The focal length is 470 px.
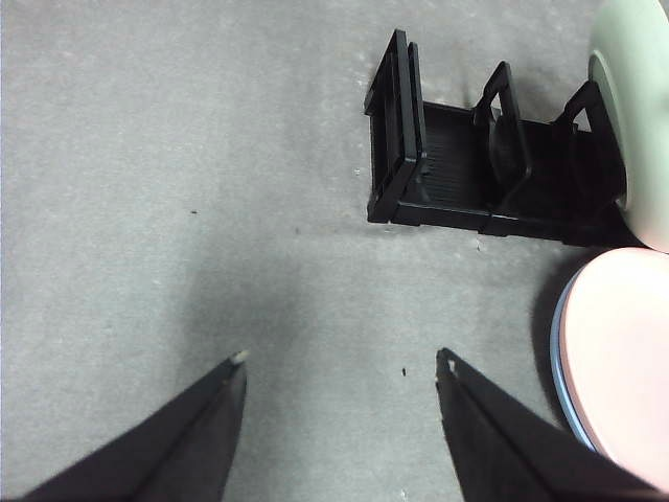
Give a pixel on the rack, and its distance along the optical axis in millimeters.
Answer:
[439,168], 399 millimeters

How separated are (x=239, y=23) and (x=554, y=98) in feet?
1.035

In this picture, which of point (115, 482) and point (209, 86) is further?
point (209, 86)

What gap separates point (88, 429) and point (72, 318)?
0.214ft

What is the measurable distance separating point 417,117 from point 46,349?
0.871 feet

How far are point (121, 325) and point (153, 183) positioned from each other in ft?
0.339

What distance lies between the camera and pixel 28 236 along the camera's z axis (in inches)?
11.70

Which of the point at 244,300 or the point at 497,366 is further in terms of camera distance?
the point at 497,366

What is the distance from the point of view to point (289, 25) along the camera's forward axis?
1.431 ft

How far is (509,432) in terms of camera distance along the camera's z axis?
0.267ft

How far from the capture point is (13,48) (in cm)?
35.4

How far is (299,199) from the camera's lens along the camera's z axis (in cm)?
35.8

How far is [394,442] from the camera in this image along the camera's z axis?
29.7 centimetres

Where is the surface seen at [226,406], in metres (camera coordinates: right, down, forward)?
(-0.025, 0.034, 0.104)

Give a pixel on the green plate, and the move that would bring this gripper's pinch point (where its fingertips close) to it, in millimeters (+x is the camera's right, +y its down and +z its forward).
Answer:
(638, 126), offset (182, -107, 172)

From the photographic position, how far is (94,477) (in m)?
0.072

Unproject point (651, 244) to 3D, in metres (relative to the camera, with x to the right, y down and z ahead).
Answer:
(0.229, -0.005, 0.353)

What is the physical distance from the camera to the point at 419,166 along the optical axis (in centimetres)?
30.6

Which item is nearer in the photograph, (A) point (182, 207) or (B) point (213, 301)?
(B) point (213, 301)
